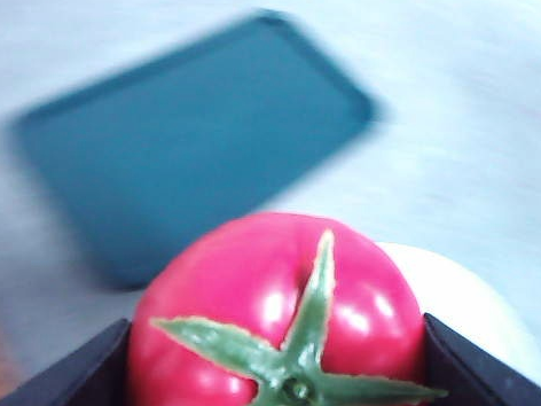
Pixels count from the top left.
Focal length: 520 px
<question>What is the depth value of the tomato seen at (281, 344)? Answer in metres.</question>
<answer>0.106m</answer>
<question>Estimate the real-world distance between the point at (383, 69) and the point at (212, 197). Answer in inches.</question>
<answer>8.9in</answer>
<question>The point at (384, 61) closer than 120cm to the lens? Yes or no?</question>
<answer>yes</answer>
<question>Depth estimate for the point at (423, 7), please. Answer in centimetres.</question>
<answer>55.7cm</answer>
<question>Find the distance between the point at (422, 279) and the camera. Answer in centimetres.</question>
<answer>36.6cm</answer>
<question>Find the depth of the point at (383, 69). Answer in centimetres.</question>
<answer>49.2cm</answer>
